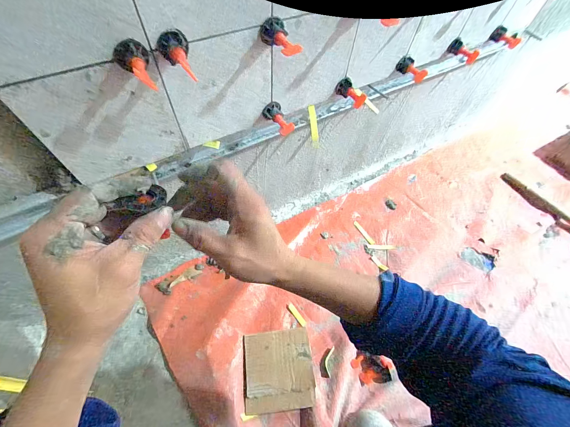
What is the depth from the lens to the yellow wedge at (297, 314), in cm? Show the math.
Opposite edges: (288, 304), (305, 326)
Actual size parallel to the image plane ≈ 7.0 cm
Size in pixels = √((305 - 288)² + (326 - 304)²) = 28 px
Focal length ≈ 270 px
Depth = focal length · actual size / size in pixels = 270 · 7.0 / 28 = 67.5 cm
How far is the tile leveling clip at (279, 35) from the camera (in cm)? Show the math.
Opposite edges: (265, 19), (293, 55)
Actual size parallel to the image plane ≈ 5.7 cm
Size in pixels = √((293 - 265)² + (55 - 19)²) = 46 px
Depth = focal length · actual size / size in pixels = 270 · 5.7 / 46 = 33.5 cm
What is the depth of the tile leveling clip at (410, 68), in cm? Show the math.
Opposite edges: (399, 60), (422, 80)
Actual size parallel to the image plane ≈ 6.2 cm
Size in pixels = √((422 - 399)² + (80 - 60)²) = 30 px
Depth = focal length · actual size / size in pixels = 270 · 6.2 / 30 = 55.8 cm
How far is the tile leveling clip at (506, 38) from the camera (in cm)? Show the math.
Opposite edges: (493, 31), (517, 45)
Actual size parallel to the image plane ≈ 6.7 cm
Size in pixels = √((517 - 493)² + (45 - 31)²) = 28 px
Depth = focal length · actual size / size in pixels = 270 · 6.7 / 28 = 64.6 cm
